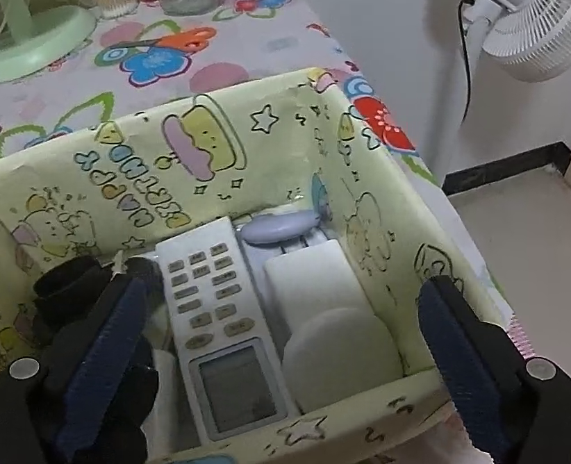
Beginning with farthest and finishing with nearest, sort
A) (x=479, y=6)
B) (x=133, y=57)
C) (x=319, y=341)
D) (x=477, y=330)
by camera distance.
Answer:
(x=479, y=6)
(x=133, y=57)
(x=319, y=341)
(x=477, y=330)

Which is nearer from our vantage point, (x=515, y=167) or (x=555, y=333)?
(x=555, y=333)

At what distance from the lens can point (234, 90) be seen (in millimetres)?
186

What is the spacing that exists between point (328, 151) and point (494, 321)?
111 mm

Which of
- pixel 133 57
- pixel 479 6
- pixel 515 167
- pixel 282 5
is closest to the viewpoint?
pixel 133 57

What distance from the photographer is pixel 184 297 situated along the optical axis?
20.2cm

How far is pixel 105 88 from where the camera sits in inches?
14.75

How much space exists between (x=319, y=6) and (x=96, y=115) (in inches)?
17.62

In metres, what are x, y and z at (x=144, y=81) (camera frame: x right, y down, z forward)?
(-0.135, -0.140, 0.374)

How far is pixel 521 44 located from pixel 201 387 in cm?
58.6

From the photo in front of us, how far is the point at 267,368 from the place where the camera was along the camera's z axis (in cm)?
17.6

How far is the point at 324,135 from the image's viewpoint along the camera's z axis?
19.2cm

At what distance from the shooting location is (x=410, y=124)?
2.890 feet

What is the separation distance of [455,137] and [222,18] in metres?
0.61

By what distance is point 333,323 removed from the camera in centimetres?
17.9

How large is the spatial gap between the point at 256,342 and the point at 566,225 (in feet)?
4.00

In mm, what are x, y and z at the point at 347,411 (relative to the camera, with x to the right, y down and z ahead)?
(16, 47, 104)

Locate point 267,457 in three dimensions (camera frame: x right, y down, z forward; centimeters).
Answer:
(-0.4, 5.6, 9.5)

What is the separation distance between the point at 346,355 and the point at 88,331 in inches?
4.36

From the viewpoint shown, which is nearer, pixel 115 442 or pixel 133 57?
pixel 115 442

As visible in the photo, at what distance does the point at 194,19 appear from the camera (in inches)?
17.60

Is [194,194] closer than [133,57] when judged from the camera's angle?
Yes

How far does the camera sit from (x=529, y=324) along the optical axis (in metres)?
0.93
